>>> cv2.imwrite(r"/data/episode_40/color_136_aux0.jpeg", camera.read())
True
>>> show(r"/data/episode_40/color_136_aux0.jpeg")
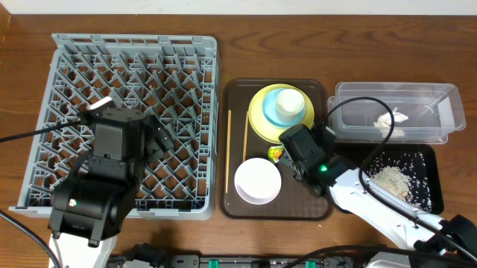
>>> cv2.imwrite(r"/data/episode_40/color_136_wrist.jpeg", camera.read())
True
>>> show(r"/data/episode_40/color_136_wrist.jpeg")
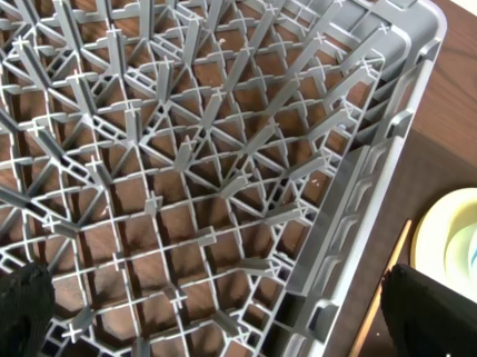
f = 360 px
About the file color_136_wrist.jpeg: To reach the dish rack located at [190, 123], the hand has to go left.
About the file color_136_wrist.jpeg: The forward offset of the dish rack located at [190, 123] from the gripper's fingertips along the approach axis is 291 millimeters.
